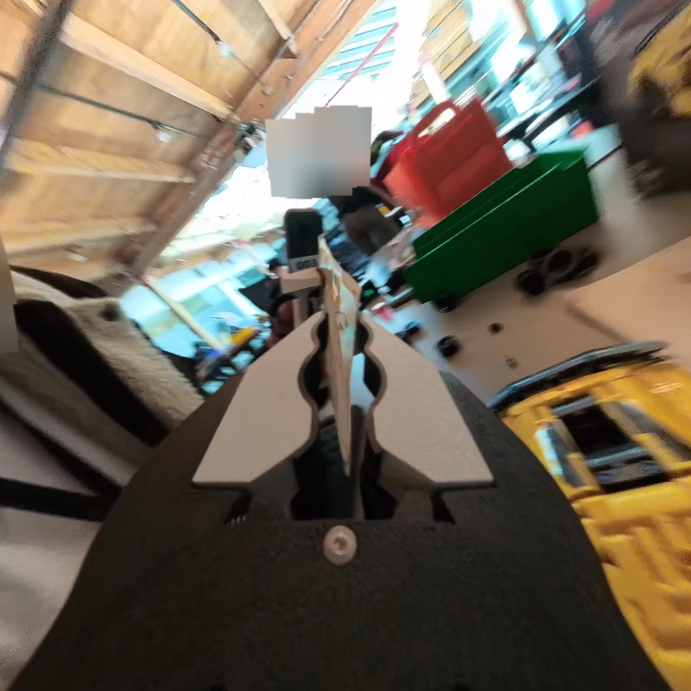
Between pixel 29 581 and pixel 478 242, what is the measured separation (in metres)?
0.581

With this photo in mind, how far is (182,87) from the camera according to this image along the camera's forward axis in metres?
3.243

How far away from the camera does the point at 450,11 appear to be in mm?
4630

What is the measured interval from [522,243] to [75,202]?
206.12 inches

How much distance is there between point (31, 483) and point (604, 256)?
590mm

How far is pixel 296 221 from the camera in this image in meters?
0.321

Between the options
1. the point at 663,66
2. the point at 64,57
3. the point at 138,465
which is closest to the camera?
the point at 138,465

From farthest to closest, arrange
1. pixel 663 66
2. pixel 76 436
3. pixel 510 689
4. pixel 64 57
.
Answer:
1. pixel 64 57
2. pixel 663 66
3. pixel 76 436
4. pixel 510 689

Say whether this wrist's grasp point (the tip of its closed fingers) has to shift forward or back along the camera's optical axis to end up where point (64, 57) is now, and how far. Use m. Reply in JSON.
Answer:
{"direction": "forward", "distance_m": 2.276}

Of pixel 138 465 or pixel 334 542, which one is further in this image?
pixel 138 465

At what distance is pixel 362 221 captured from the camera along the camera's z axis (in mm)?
1956

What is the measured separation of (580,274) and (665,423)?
0.914 ft

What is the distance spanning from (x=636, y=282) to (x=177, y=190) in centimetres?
607.1

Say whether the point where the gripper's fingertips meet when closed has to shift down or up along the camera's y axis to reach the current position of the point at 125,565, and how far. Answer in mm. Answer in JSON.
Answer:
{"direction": "down", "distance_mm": 53}

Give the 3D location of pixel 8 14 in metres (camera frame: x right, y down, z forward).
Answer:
(-2.318, -2.271, 1.991)

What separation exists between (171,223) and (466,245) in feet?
19.240

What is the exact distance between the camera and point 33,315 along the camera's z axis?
8.87 inches

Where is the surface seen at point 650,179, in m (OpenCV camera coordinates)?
(0.385, -0.210, 0.366)

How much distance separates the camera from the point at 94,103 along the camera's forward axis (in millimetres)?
2872

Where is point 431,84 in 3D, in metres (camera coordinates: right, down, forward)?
(1.449, -4.389, 4.873)

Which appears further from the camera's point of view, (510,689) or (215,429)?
(215,429)

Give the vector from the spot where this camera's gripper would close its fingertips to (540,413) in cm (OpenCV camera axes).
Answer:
(12.7, 5.9, 3.5)

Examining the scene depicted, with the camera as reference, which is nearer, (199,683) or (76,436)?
(199,683)

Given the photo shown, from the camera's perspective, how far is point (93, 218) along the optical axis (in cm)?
419.2

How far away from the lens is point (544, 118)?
0.689 metres

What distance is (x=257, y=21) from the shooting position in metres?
3.464

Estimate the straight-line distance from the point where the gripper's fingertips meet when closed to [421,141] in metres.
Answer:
0.978
